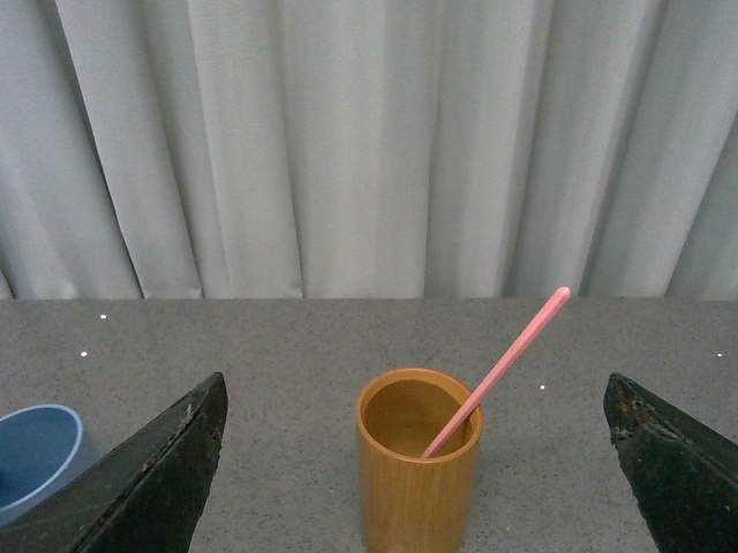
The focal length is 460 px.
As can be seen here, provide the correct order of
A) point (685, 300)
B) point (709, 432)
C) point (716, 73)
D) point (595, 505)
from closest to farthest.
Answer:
point (709, 432) → point (595, 505) → point (716, 73) → point (685, 300)

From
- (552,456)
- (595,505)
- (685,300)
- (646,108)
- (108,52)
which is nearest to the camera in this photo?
(595,505)

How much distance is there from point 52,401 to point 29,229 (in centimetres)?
25.8

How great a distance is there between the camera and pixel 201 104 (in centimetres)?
52.5

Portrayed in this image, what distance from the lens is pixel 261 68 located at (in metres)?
0.490

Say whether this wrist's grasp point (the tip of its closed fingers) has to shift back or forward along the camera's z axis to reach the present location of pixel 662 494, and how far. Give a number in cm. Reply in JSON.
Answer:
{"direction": "back", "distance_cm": 1.8}

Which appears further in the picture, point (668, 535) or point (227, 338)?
point (227, 338)

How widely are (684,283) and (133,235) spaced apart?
776 millimetres

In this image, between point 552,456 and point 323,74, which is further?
point 323,74

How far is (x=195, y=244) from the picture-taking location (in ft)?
2.032

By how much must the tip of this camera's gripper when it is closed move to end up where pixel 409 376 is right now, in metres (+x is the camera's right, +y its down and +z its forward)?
(0.021, 0.045, 0.229)

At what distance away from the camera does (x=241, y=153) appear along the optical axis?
1.732 feet

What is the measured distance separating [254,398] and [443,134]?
0.388 metres

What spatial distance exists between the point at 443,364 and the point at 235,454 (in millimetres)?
242

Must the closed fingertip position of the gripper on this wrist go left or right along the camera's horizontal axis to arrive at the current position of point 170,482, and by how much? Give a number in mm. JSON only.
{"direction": "left", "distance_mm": 41}

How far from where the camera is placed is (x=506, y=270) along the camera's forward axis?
26.46 inches

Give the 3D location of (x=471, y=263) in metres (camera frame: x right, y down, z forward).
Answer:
(0.143, -0.027, 0.646)

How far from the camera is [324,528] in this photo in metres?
0.359

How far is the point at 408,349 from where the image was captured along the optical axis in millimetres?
548

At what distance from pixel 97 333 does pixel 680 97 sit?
2.514ft

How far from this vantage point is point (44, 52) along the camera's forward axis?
48.8cm

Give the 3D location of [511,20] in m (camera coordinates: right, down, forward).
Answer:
(0.152, -0.282, 0.488)

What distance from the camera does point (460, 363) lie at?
1.726 feet

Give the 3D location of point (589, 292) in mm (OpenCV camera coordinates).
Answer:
(341, 15, 707)

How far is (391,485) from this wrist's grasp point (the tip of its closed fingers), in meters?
0.212

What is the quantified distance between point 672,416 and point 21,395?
0.594 meters

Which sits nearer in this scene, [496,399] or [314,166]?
[496,399]
